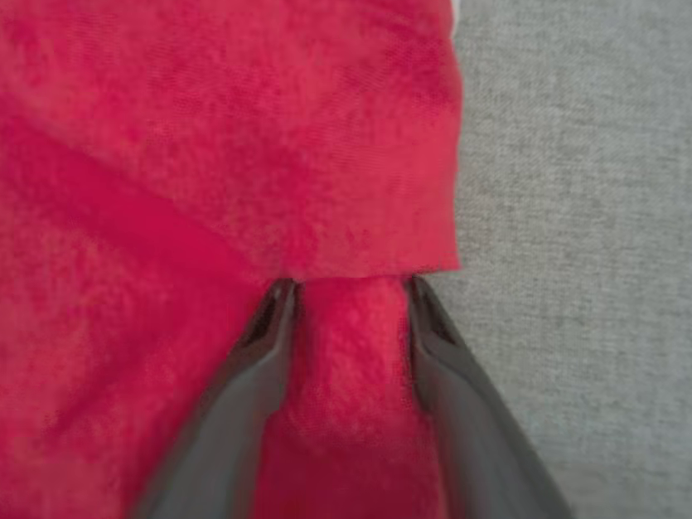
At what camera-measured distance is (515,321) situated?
0.313 ft

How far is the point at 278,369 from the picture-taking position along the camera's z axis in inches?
3.32

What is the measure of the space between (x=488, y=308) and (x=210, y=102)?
0.286 ft

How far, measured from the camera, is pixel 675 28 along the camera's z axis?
108 mm

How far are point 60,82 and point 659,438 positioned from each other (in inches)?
6.62

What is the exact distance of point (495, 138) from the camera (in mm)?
102

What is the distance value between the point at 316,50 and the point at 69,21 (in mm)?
65

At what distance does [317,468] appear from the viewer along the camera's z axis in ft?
0.294

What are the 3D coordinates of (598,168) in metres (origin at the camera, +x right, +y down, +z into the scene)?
(0.062, -0.022, 0.101)

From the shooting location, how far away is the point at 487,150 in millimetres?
102

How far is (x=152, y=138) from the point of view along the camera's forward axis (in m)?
0.103

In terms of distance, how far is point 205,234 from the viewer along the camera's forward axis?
0.102m

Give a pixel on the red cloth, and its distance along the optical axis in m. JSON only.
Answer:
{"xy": [133, 167], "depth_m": 0.102}

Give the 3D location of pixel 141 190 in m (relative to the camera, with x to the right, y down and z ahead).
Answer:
(-0.052, -0.018, 0.102)

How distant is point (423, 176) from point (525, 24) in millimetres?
51
